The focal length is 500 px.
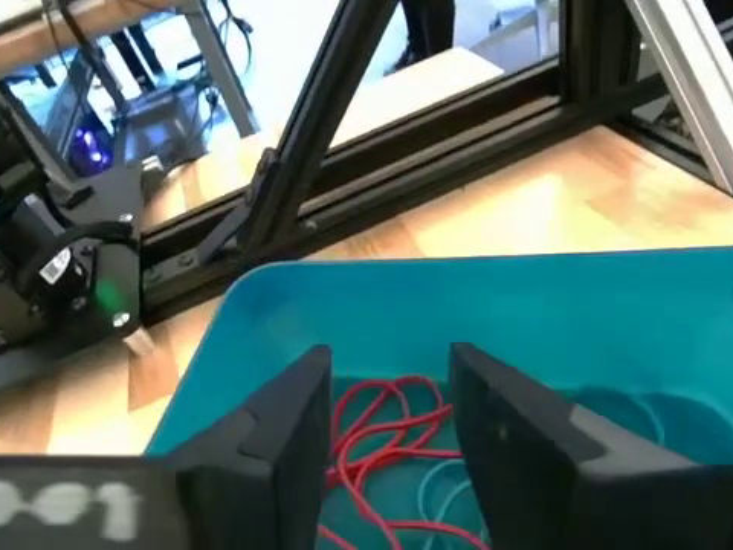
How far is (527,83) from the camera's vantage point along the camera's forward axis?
1.109ft

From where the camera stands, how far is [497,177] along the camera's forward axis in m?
0.302

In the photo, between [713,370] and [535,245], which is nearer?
[713,370]

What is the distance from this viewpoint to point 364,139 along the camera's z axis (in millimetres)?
339

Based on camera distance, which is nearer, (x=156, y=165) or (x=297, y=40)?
(x=156, y=165)

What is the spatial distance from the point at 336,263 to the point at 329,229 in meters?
0.116

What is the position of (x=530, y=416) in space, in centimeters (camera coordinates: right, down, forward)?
(2.4, 2.0, 7.2)

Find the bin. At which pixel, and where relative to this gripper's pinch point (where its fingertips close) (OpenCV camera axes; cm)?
[591,312], offset (6.9, -0.8, 5.8)

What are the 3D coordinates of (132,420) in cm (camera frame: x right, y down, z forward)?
(-11.7, 7.3, 24.1)

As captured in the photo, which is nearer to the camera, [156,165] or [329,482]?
[329,482]

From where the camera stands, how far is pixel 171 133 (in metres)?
2.038

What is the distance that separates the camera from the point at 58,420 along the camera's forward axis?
0.255 m

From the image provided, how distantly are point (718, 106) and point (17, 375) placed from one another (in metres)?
0.372

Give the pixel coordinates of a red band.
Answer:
[370,428]

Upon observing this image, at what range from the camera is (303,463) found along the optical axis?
0.230 ft

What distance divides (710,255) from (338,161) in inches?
9.17

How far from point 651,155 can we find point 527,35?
6.581 ft

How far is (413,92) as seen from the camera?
417 mm

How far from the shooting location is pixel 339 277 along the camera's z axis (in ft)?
0.603
